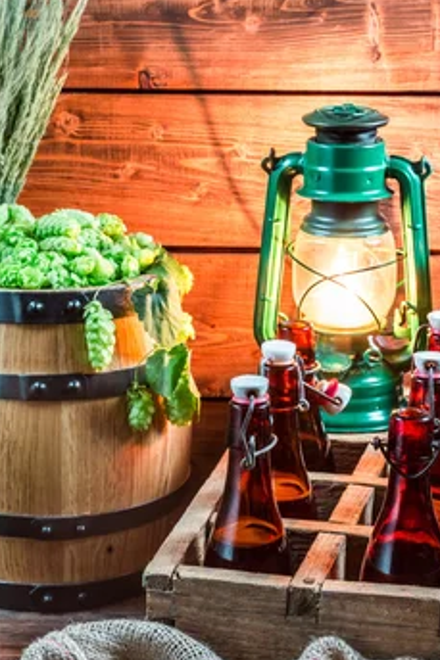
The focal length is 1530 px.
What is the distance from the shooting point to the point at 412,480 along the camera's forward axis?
51.6 inches

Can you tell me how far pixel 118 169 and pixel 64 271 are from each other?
1.30 feet

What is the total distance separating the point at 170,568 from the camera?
52.9 inches

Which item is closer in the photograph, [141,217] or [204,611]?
[204,611]

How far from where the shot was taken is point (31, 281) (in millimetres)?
1527

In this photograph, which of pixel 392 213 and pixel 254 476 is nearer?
pixel 254 476

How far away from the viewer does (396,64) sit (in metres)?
1.87

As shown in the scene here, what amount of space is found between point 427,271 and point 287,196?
0.18 m

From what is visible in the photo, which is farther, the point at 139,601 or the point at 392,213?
the point at 392,213

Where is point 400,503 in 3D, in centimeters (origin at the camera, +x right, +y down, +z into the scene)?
(16, 15, 132)

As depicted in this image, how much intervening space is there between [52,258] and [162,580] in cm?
38

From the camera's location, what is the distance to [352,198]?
167cm

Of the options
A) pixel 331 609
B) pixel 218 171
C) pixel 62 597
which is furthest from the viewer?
pixel 218 171

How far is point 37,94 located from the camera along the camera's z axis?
1.74 m

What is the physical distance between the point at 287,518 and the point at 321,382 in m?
0.15

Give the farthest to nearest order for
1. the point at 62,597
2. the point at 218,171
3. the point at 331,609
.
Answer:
the point at 218,171 → the point at 62,597 → the point at 331,609

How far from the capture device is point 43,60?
175 centimetres

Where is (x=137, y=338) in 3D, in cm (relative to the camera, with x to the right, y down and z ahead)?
(-9, 1, 158)

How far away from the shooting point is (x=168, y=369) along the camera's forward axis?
1.57 metres

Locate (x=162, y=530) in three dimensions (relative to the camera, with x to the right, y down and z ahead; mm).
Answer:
(-62, 217, 1656)

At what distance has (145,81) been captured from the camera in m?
1.88

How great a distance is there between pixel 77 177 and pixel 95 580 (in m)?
0.55

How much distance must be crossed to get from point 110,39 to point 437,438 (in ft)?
2.49
